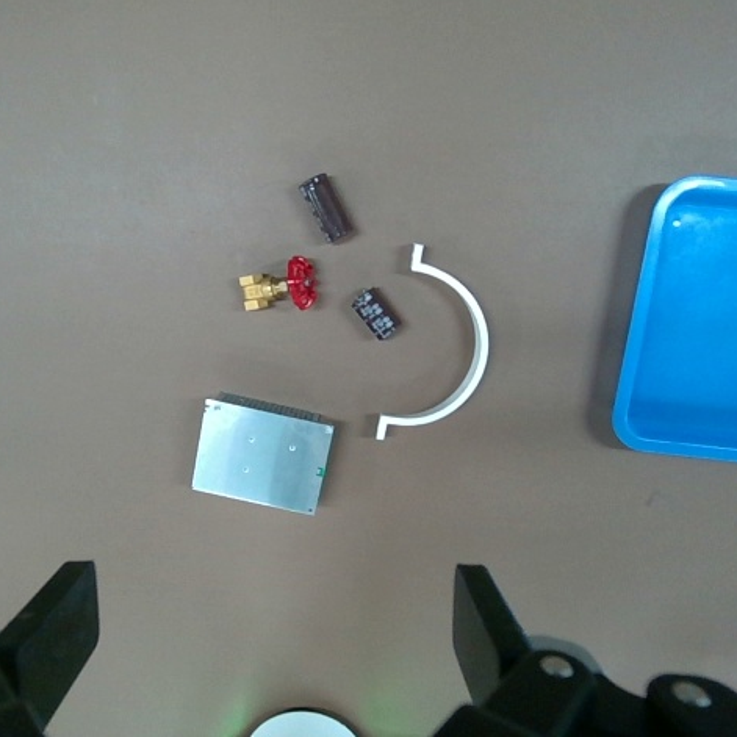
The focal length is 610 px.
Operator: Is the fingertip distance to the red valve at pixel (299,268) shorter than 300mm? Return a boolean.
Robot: false
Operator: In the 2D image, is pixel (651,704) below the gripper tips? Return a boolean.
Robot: true
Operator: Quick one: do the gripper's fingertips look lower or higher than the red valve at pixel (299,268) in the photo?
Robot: lower
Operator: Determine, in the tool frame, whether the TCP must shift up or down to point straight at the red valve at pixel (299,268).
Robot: up
